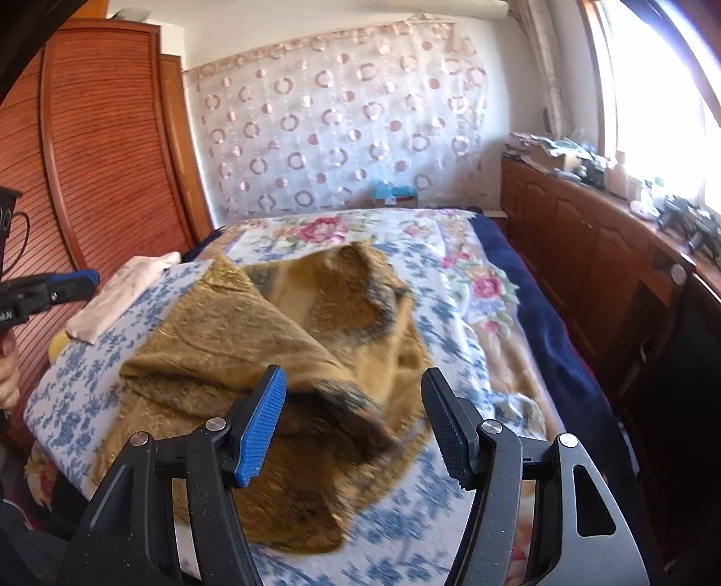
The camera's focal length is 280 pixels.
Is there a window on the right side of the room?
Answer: Yes, a bright window is on the right side.
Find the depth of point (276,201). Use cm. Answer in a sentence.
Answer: From the lens, point (276,201) is about 215.1 cm away.
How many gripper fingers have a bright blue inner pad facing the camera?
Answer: One
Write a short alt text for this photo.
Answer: A robot gripper faces a crumpled golden-brown cloth lying on a floral-covered bed in a bedroom.
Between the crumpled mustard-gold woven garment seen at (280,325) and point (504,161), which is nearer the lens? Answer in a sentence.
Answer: In this photo, of point (504,161) and the crumpled mustard-gold woven garment seen at (280,325), the one closer to the camera is the crumpled mustard-gold woven garment seen at (280,325).
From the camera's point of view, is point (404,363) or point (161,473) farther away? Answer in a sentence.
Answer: Out of point (161,473) and point (404,363), the one further from the camera is point (404,363).
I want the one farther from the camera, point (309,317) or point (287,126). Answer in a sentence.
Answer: Of the two, point (309,317) and point (287,126), the farther is point (287,126).
